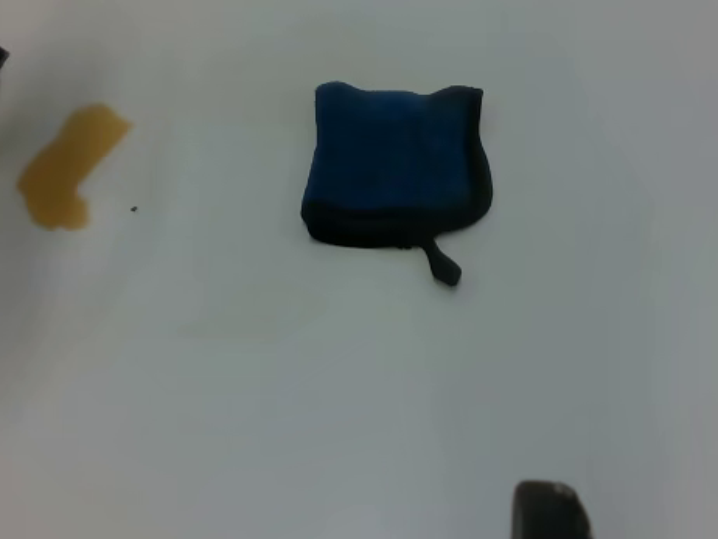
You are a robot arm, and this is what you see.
Operator: what depth is the rag at <397, 165> at
Robot: 59.3 cm
Operator: Is the point at <275, 306> or is the point at <524, 3> the farther one from the camera?
Robot: the point at <524, 3>
Operator: From the camera, how far is the point at <302, 78>?
Robot: 65.6 cm
Operator: How far into the scene is the point at <648, 146>, counting from the camera?
Robot: 60.5 cm
Operator: Depth estimate for the point at <266, 364>, please.
Robot: 52.9 cm
Operator: Estimate how far from the lens the point at <353, 393> is.
Robot: 51.6 cm
Operator: How far from the camera would you say the point at <653, 10> is?
Robot: 67.7 cm
Operator: Roughly how far is the point at <266, 364> from the rag at <397, 165> in the actual scene?
Robot: 15.5 cm
